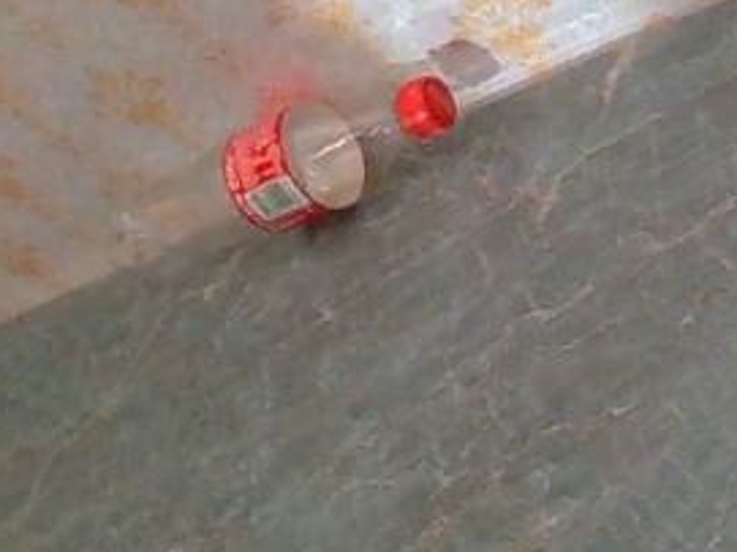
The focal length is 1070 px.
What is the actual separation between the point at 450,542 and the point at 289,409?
0.466ft

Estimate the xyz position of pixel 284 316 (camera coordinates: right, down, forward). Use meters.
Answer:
(-0.043, 0.021, 0.590)

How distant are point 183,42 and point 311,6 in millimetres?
79

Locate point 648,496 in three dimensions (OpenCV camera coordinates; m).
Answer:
(0.100, 0.079, 0.374)

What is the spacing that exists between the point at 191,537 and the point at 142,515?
1.97 inches

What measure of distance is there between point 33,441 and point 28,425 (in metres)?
0.020

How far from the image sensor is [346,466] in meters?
0.495

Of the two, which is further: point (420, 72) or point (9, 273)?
point (9, 273)

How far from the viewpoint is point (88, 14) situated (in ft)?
1.896

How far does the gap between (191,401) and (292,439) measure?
9.9 cm

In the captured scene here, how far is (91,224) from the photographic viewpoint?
0.740 m

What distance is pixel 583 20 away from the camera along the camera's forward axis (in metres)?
0.513

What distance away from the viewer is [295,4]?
0.543 metres

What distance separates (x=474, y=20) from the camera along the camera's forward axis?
52.8cm

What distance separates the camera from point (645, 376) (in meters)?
0.400

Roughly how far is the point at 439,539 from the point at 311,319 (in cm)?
17.1

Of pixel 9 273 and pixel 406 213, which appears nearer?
pixel 406 213

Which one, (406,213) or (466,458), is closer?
(466,458)

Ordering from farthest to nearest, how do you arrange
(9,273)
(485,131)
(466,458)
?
(9,273)
(485,131)
(466,458)

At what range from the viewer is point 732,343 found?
379mm

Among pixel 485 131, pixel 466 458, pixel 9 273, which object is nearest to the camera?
pixel 466 458

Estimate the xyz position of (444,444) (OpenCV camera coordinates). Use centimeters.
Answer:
(3.3, 7.2, 45.8)

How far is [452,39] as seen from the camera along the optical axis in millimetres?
541
